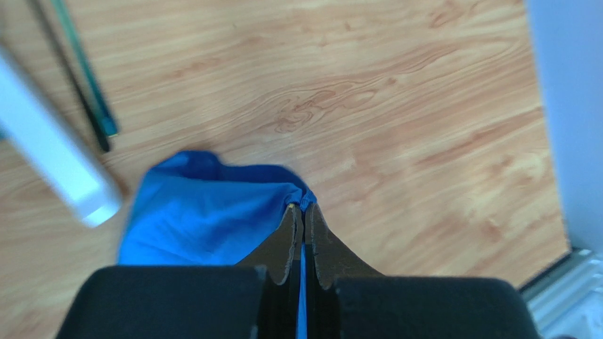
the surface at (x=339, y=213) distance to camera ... 36 cm.
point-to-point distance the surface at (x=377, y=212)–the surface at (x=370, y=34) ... 21 cm.
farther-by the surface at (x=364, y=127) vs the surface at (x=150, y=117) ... 8 cm.
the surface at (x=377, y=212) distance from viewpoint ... 38 cm.
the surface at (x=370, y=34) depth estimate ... 36 cm.
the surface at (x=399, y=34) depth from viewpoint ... 37 cm.
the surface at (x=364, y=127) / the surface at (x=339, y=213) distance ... 11 cm.
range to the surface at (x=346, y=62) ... 35 cm.
